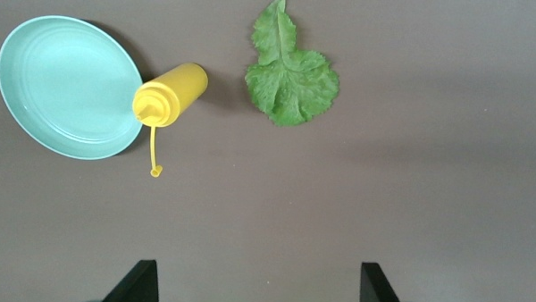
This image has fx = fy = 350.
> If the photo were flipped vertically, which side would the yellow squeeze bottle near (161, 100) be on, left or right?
Left.
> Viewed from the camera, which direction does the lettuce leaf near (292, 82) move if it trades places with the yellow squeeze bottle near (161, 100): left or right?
Left.
